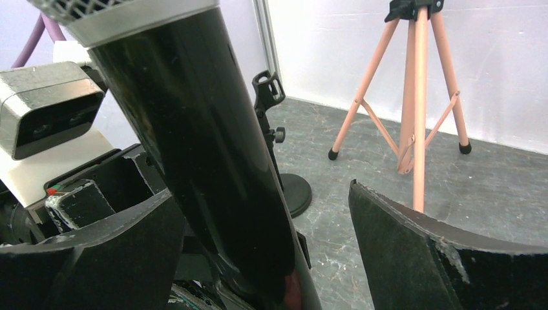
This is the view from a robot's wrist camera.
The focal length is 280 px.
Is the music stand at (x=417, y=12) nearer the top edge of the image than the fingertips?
yep
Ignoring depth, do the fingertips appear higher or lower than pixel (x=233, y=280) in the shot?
higher
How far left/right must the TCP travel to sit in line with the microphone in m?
left: 0.025 meters
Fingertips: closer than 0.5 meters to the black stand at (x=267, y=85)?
yep
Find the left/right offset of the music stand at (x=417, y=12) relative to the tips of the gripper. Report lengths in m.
right: 0.171 meters
